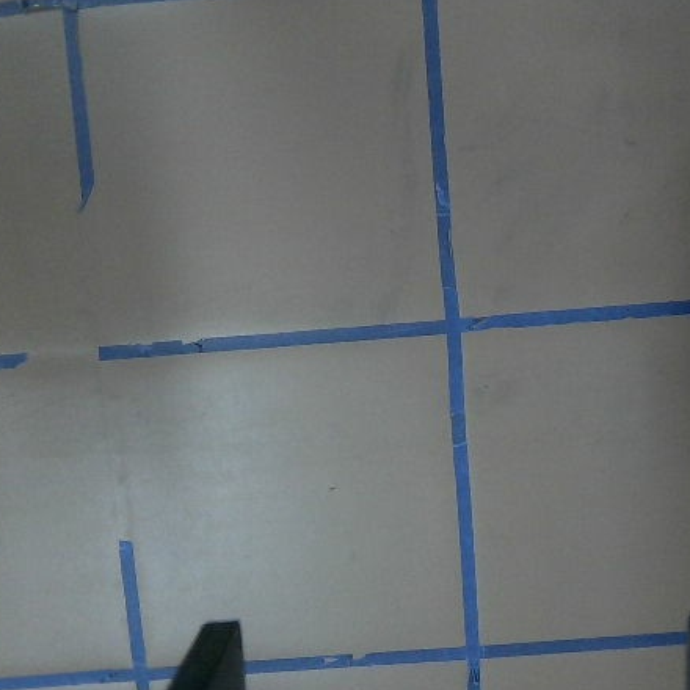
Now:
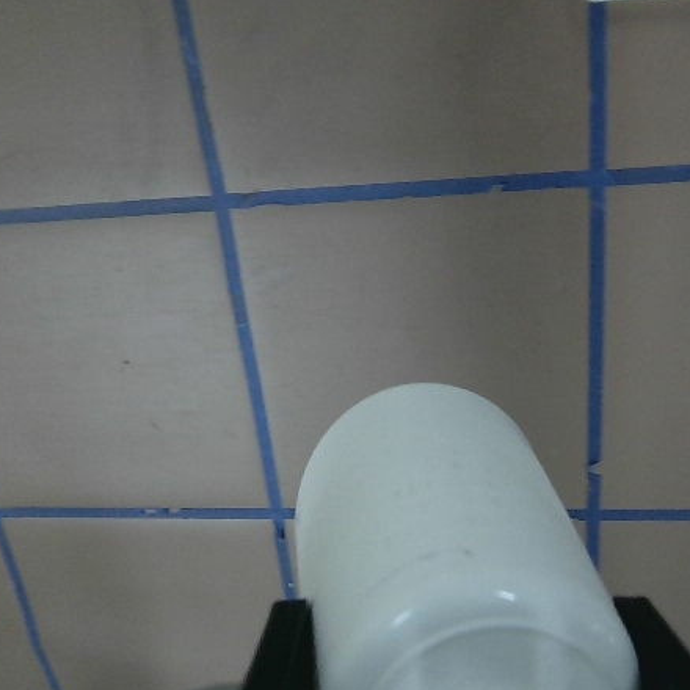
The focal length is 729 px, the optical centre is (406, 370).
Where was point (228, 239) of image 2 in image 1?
[455, 360]
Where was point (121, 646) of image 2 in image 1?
out of view
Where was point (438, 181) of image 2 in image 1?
[656, 304]
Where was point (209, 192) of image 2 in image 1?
[443, 317]
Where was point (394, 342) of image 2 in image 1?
[610, 457]
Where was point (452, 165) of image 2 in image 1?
[669, 290]
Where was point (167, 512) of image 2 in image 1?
[349, 659]
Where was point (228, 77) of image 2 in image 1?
[472, 216]
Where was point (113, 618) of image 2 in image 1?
out of view
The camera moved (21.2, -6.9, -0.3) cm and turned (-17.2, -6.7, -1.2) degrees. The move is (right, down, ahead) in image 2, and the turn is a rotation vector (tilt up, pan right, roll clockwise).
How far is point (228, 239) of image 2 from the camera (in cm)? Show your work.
In image 1: (455, 360)
Lens distortion: small
Corrected for the turn = (455, 360) rotated by (17.2, 6.7, 1.2) degrees = (550, 133)
Disparity in x = 550 - 228 = 322 px
Pixels from centre = 550 - 406 = 144 px
Depth = (focal length * move right - pixels from centre * move ahead) / disparity = (729 * 21.2 - 144 * (-0.3)) / 322 = (15454.8 - (-43.2)) / 322 = 15498 / 322 = 48.1 cm
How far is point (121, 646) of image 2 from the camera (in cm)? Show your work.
In image 1: out of view, so can't triangulate
Depth by eye: about 64.4 cm
